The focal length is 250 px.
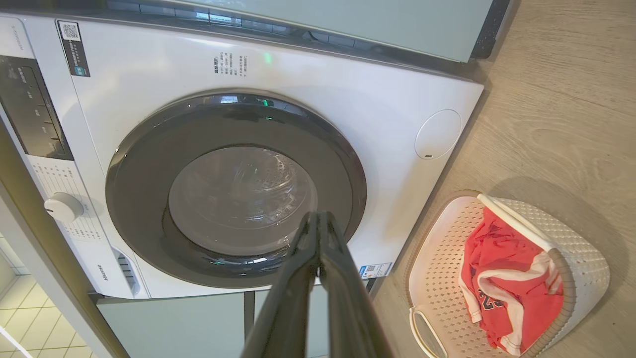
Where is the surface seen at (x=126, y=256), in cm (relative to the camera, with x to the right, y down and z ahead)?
(-41.6, 17.5, 52.7)

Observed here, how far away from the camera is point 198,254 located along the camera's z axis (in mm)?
549

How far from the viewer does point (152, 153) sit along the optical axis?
1.303 ft

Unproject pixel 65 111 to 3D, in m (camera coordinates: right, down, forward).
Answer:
(-0.387, -0.102, 0.363)

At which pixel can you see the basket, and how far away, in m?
[581, 258], 0.282 m

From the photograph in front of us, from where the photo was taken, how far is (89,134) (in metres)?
0.386

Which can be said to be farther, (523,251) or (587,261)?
(523,251)

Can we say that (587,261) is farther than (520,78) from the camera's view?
No

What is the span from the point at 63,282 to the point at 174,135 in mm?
476

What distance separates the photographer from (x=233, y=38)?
362mm

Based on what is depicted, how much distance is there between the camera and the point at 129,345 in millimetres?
728

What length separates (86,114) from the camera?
37.2 centimetres

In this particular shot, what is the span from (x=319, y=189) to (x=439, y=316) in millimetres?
347

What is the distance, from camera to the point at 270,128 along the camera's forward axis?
40.4cm

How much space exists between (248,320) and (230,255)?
0.316 meters

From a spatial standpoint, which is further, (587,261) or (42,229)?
(42,229)

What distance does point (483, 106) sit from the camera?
0.519 meters

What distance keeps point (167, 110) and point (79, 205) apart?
0.277 meters
